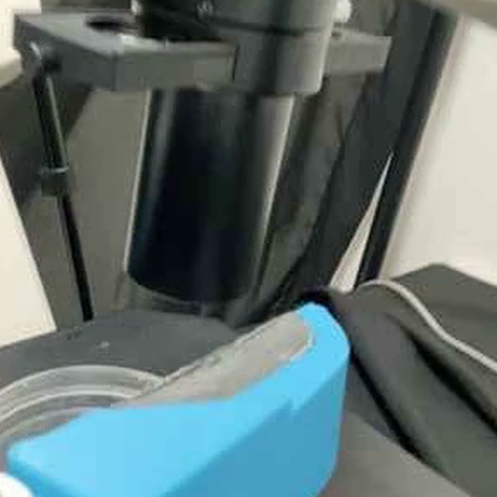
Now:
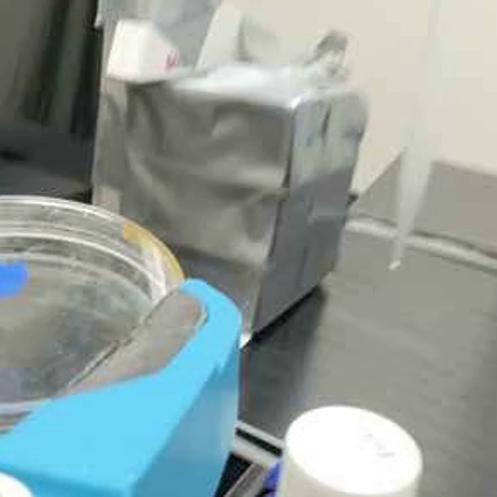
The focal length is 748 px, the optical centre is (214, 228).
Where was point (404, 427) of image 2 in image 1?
out of view
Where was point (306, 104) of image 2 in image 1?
out of view
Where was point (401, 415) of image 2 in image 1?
out of view
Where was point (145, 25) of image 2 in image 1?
out of view
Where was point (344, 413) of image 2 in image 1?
out of view
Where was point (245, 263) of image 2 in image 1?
out of view
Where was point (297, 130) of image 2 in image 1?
out of view
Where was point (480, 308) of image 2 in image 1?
out of view
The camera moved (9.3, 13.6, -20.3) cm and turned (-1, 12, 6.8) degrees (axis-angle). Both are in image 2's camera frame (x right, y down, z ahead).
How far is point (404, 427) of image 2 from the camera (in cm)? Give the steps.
Match in image 1: out of view, so can't triangulate
Depth ≈ 31.6 cm
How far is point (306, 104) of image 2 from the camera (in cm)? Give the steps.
Match in image 1: out of view, so can't triangulate
Depth ≈ 32.9 cm
